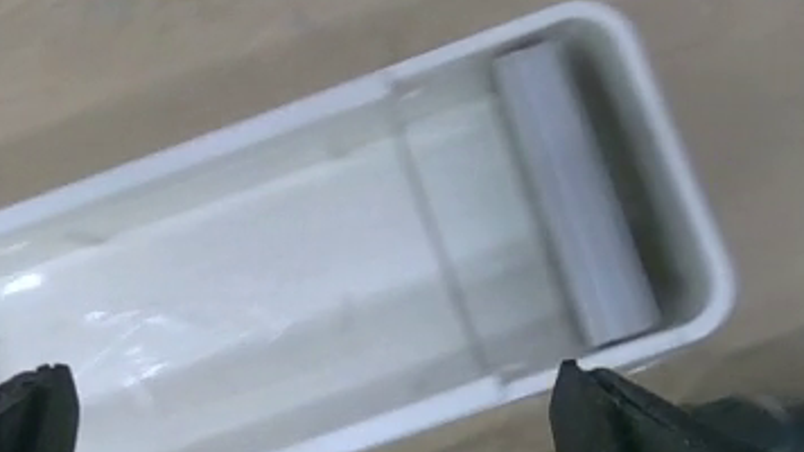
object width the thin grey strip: 21mm.
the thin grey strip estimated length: 85mm.
